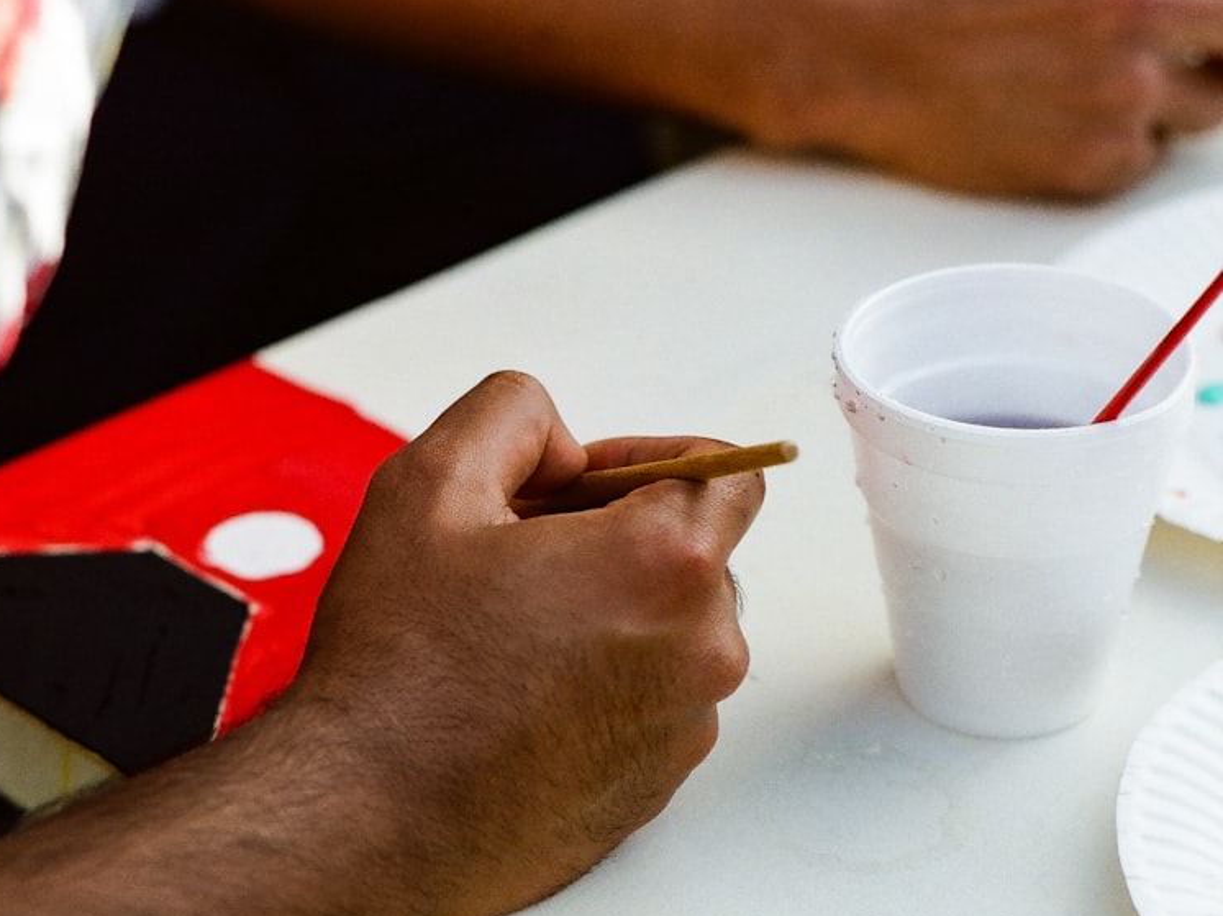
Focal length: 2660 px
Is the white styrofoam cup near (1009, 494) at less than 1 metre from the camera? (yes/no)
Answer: Yes
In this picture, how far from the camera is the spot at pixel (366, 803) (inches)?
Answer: 23 inches
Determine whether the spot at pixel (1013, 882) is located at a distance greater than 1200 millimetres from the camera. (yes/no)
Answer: No
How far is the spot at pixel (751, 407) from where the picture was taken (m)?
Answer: 0.72 metres
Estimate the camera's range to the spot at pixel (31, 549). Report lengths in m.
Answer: 0.69 metres
